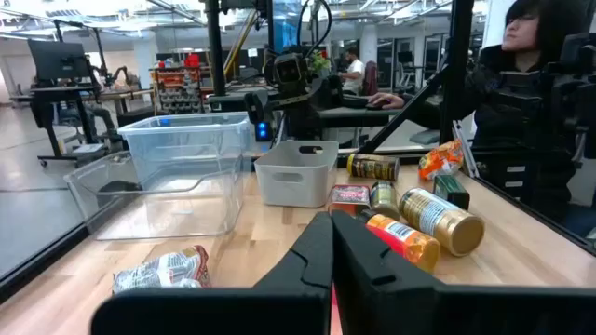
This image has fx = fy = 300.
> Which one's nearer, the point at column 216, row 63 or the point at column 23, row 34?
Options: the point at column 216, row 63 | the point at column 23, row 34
the point at column 216, row 63
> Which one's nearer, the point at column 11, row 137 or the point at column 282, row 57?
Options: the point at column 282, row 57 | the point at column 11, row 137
the point at column 282, row 57
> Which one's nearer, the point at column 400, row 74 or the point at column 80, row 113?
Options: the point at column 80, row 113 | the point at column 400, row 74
the point at column 80, row 113
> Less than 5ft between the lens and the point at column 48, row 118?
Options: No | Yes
No
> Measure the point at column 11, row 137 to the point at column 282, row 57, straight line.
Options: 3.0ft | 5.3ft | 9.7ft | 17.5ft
17.5ft
